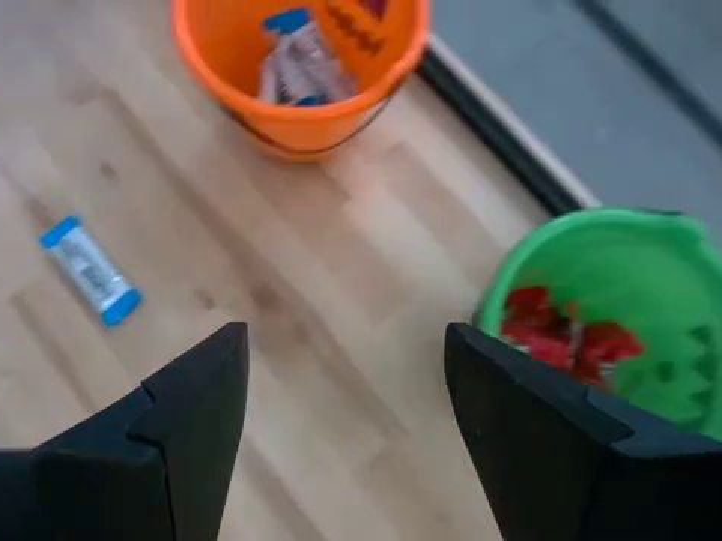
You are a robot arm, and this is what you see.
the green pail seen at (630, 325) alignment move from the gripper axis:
21.7cm right and 10.7cm down
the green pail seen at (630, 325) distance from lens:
35.0cm
